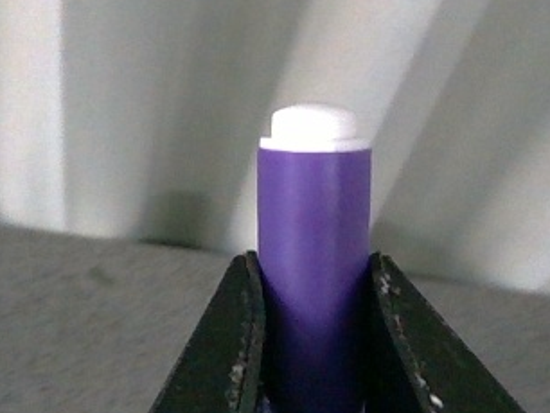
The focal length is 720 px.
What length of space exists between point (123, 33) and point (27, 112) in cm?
6.4

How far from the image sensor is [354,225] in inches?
3.62

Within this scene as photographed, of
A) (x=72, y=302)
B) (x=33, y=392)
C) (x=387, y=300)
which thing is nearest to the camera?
(x=387, y=300)

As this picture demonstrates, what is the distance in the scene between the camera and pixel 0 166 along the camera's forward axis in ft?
1.234

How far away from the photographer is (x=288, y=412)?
0.305ft

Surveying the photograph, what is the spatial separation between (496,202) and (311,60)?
0.183 meters

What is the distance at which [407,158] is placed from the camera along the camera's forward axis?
0.408m

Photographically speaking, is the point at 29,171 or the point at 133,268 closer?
the point at 29,171

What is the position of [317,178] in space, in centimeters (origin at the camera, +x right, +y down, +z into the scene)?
(0.5, -0.4, 8.9)

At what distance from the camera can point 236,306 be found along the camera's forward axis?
8.5 centimetres

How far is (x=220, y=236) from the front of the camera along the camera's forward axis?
443 mm

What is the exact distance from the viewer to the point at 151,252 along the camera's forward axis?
41.2 centimetres

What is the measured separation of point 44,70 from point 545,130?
27.3cm

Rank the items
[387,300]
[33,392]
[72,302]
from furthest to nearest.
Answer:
1. [72,302]
2. [33,392]
3. [387,300]

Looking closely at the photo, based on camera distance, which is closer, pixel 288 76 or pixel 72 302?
pixel 288 76

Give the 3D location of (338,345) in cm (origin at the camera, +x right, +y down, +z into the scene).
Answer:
(0.8, 1.7, 9.2)

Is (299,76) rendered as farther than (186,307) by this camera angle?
No

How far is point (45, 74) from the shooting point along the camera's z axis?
1.012 feet

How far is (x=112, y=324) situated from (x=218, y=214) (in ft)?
0.326

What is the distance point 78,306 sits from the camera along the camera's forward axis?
1.239ft

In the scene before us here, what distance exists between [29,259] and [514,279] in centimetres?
29.8

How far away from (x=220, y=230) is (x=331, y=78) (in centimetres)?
14.5

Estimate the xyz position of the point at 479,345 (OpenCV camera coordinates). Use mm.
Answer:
(117, 79, 429)
